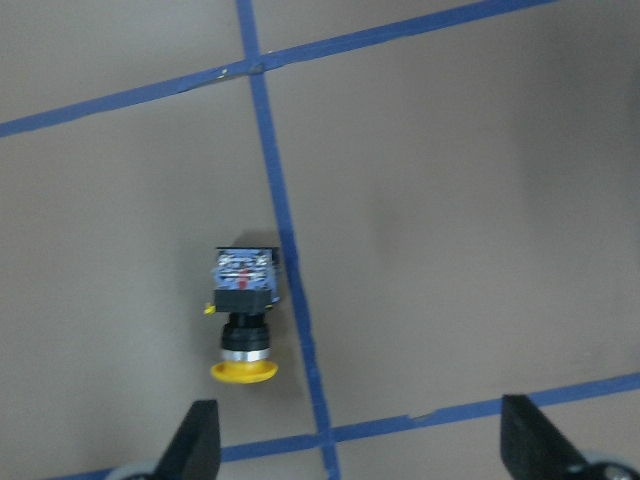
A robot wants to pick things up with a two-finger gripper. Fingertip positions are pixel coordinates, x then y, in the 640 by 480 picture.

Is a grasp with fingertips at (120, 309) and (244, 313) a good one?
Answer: No

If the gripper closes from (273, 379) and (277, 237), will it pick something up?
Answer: Yes

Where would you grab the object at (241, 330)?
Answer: [[196, 306], [297, 308]]

